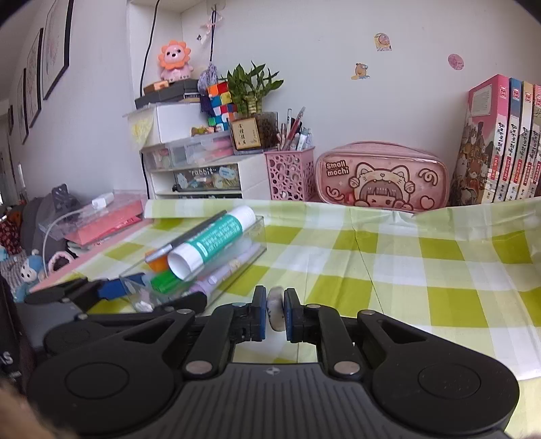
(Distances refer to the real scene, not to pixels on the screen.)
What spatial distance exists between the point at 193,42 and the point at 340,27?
340 mm

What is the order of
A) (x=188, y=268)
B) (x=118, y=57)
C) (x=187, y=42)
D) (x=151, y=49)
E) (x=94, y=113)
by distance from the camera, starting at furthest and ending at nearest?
(x=94, y=113) > (x=118, y=57) > (x=187, y=42) > (x=151, y=49) > (x=188, y=268)

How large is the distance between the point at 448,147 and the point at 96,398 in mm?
516

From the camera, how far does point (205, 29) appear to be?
429mm

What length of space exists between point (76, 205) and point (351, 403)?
0.884 meters

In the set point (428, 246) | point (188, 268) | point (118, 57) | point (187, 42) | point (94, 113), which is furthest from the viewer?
point (94, 113)

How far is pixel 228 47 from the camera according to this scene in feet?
1.416

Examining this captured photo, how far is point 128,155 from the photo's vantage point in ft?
2.171

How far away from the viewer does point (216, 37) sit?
429 millimetres

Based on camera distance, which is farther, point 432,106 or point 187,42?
point 187,42

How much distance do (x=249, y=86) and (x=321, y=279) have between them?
39.6 cm

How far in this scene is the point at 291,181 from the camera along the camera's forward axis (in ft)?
1.488

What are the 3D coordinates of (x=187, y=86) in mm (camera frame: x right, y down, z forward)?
(-178, -310, 442)

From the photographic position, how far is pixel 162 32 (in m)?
0.398

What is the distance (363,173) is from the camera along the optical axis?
364 millimetres

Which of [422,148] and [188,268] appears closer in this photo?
[188,268]

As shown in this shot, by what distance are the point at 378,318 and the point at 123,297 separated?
0.250 metres

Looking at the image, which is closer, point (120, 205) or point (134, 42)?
point (134, 42)

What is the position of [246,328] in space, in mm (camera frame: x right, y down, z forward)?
(-10, 37, 93)

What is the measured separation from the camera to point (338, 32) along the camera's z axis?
1.132 feet

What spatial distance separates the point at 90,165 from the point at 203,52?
2.278 ft

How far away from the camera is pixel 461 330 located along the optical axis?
0.147m

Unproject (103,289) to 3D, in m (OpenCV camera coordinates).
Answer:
(-0.152, 0.049, 0.187)
